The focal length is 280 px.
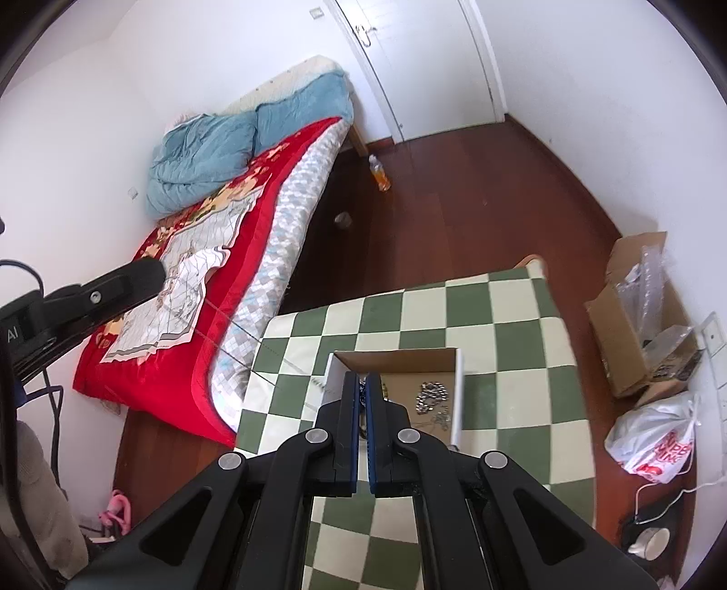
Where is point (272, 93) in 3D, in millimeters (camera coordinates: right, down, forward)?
(-633, -1538, 1490)

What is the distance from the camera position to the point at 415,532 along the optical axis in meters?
0.26

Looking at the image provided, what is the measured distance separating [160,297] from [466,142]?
1956 mm

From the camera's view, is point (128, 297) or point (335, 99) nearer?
point (128, 297)

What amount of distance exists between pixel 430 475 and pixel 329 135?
1507mm

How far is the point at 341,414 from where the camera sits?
9.2 centimetres

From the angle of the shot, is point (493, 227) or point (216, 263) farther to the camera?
point (493, 227)

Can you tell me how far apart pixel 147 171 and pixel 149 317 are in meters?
1.56

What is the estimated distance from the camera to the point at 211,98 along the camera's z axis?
1486 mm

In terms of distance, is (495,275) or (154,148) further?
(154,148)

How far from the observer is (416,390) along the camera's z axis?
1.215 ft

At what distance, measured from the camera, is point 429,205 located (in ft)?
4.21

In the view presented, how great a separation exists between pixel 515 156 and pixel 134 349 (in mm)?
2054

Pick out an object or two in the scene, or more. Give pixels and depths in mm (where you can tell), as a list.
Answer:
- white plastic bag (654,440)
- open cardboard box (400,358): 357 mm
- silver chain (362,387)
- green-and-cream checkered table (500,317): 380 mm

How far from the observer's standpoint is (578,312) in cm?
70.9

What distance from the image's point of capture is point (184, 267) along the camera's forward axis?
0.89m

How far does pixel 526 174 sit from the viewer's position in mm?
1162

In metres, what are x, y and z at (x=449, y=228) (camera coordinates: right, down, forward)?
(0.381, -0.352, 1.143)
